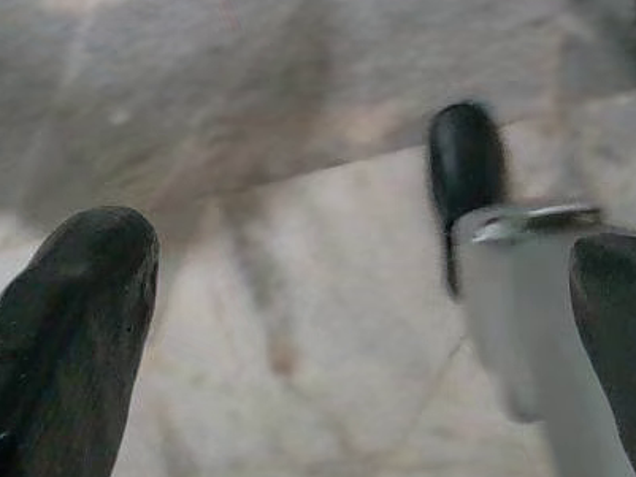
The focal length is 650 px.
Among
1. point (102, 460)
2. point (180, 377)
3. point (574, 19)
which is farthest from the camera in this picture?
point (180, 377)

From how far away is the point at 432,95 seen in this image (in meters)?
0.60

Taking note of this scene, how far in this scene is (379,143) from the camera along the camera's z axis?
2.036 ft

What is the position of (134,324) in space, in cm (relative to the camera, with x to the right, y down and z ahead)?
(-2.6, 1.2, 9.2)

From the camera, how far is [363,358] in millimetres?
688

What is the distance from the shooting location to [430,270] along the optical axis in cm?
65.4

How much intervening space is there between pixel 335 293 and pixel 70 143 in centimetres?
31.5

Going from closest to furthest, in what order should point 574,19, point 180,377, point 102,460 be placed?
point 102,460
point 574,19
point 180,377

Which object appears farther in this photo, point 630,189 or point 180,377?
point 180,377

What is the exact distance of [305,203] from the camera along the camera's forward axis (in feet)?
2.14

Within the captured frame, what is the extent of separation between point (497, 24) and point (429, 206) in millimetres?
184

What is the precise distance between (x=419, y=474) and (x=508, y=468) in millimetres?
95

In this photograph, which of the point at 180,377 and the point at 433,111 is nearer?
the point at 433,111

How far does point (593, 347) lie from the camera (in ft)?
0.33

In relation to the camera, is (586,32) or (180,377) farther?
(180,377)

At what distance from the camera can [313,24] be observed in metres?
0.60

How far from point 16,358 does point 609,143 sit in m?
0.62

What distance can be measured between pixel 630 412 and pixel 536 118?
55.5cm

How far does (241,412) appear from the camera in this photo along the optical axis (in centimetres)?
73.0

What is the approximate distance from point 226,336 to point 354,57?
0.33 meters

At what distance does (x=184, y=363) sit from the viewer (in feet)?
2.38

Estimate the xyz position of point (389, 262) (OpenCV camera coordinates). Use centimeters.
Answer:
(7.3, 2.4, 65.8)

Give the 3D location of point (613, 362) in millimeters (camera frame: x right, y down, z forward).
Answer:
(42, 18, 92)
